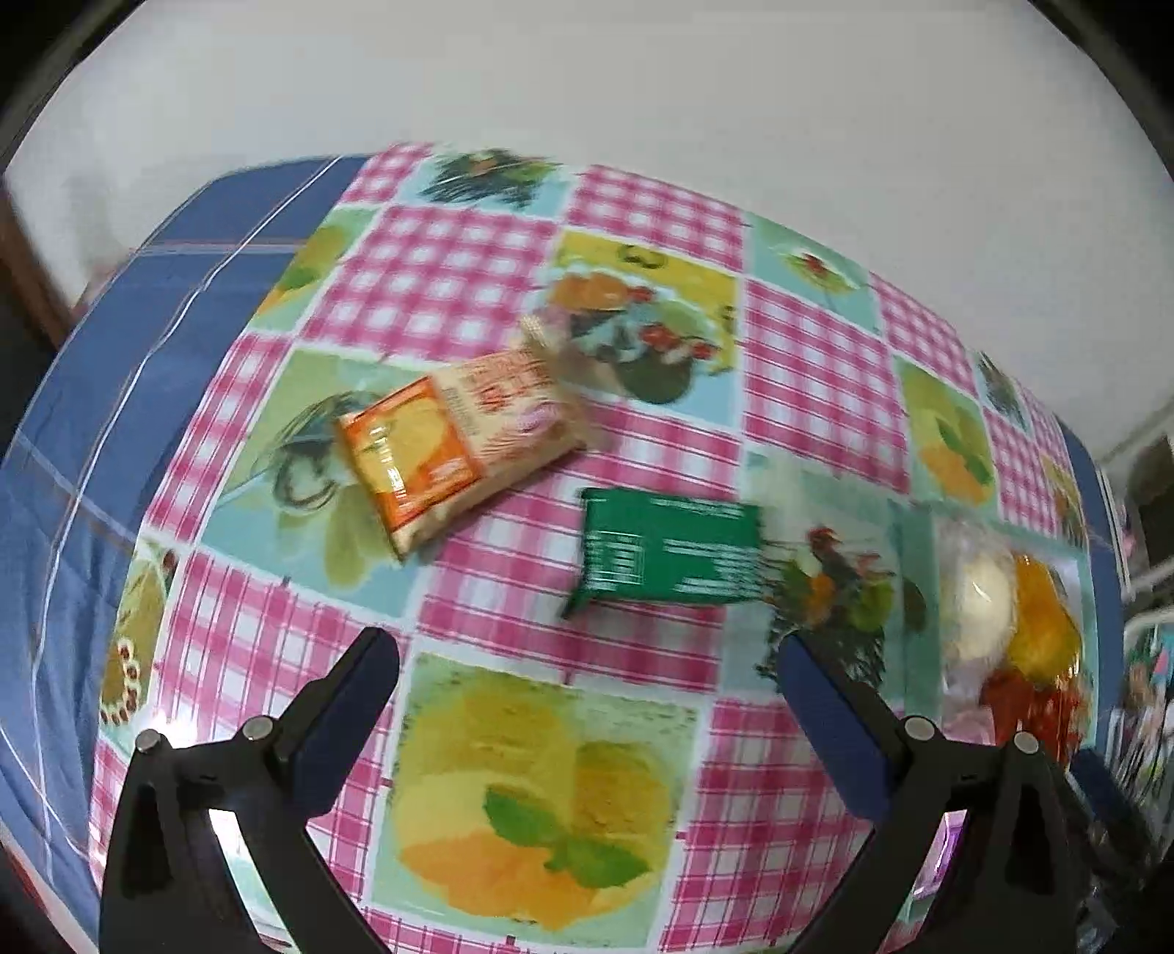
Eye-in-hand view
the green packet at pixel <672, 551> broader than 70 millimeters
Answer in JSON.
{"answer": false}
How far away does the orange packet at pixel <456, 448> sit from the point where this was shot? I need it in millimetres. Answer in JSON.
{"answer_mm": 162}
